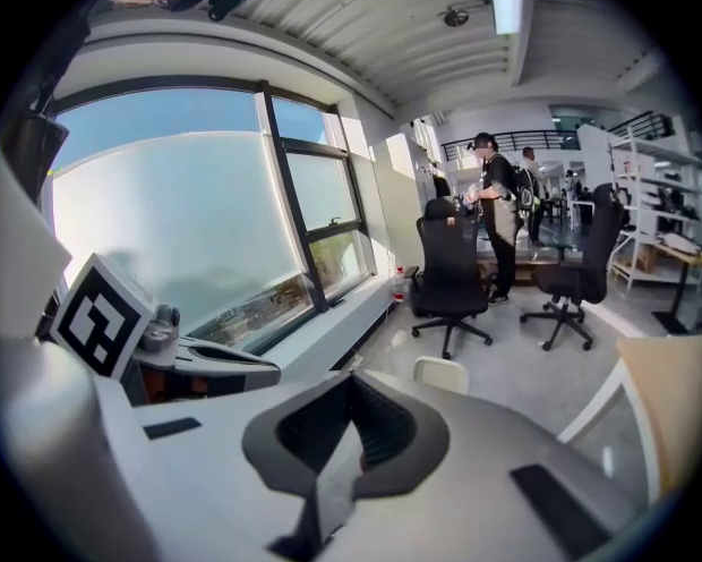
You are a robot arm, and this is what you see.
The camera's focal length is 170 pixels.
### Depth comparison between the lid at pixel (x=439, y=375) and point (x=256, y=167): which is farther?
Point (x=256, y=167).

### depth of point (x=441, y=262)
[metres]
1.316 metres.

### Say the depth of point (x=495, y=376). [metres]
0.809 metres.

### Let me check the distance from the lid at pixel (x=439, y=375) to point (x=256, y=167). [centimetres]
162.9 centimetres.

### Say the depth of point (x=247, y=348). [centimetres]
106.5 centimetres.

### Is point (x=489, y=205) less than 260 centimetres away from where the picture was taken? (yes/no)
Yes.

